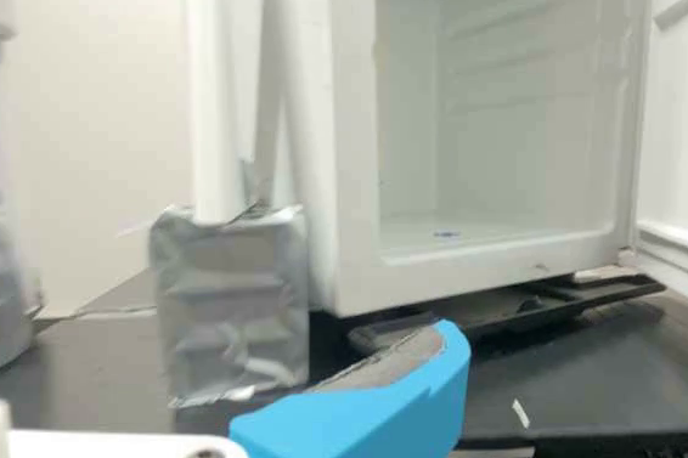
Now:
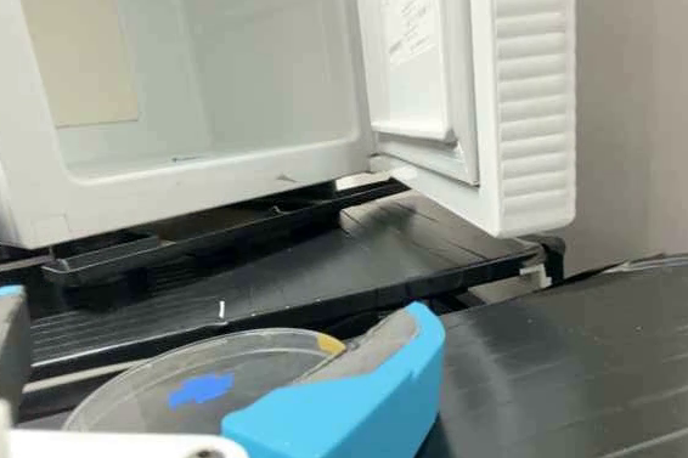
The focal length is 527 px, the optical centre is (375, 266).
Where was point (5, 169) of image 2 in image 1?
[337, 283]
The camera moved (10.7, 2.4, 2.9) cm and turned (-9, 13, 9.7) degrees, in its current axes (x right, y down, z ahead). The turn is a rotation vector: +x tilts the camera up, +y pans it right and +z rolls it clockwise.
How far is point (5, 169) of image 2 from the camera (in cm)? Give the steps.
In image 1: (337, 283)
Lens distortion: small
With the camera's turn undone = (337, 283) rotated by (9, -13, -9.7) degrees = (209, 216)
Disparity in x = 209 - 5 = 204 px
Pixels from centre = 209 - 375 = -166 px
Depth = (focal length * move right - pixels from centre * move ahead) / disparity = (527 * 10.7 - (-166) * 2.9) / 204 = (5638.9 - (-481.4)) / 204 = 6120.3 / 204 = 30.0 cm
